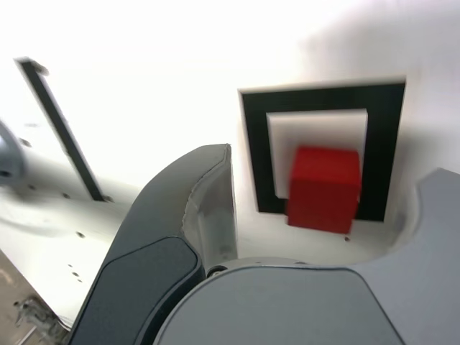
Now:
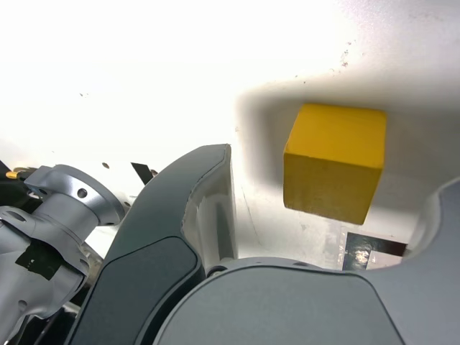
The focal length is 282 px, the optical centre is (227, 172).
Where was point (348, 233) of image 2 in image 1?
[242, 94]
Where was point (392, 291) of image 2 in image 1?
on the gripper
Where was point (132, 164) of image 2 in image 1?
[19, 63]
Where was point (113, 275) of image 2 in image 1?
on the gripper
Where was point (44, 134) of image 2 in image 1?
out of view
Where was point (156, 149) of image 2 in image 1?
[37, 25]
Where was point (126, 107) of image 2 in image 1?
out of view
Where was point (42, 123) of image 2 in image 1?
out of view
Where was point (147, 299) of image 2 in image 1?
on the gripper
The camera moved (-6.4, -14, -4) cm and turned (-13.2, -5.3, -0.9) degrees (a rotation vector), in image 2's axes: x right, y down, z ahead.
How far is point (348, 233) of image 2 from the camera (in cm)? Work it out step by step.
Same point in image 1: (242, 94)
Lens distortion: small
Corrected for the turn = (242, 94) rotated by (13.2, 5.3, 0.9) degrees = (273, 17)
Shift in y = 17 - 233 = -216 px
Pixels from centre = 17 - 172 = -155 px
Depth = (focal length * move down - pixels from centre * move ahead) / shift = (282 * (-14) - (-155) * (-4)) / (-216) = (-3948 - 620) / (-216) = -4568 / (-216) = 21.1 cm
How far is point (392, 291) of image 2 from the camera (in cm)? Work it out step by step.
Same point in image 1: it moves with the camera, so can't triangulate
Depth ~ 5.4 cm
